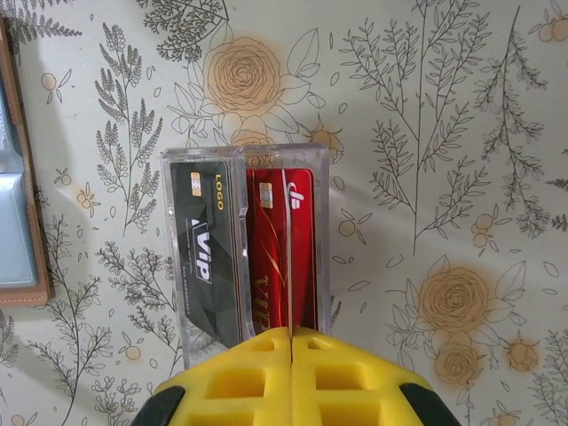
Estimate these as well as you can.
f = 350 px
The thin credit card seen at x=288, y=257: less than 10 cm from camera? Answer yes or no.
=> No.
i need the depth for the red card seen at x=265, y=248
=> 15.3 cm.
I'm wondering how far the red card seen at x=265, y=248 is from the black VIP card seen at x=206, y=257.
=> 3.1 cm.
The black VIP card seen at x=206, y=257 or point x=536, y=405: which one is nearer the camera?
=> The black VIP card seen at x=206, y=257.
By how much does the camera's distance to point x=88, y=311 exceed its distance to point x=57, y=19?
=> 2.7 cm.
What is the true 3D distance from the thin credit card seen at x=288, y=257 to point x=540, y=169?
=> 15.3 cm.
